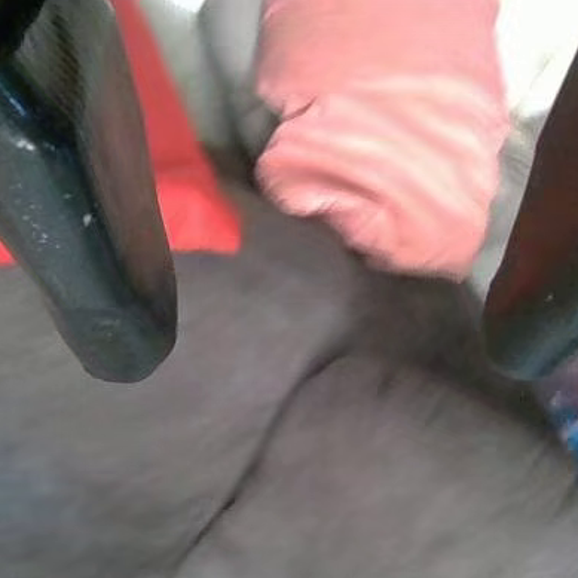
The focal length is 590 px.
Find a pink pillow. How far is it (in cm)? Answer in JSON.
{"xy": [382, 88], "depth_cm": 56.4}
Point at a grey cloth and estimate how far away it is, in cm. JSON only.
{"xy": [409, 525], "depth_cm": 41.8}
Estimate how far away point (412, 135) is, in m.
0.572
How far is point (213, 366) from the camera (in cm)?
47.4
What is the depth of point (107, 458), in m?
0.514
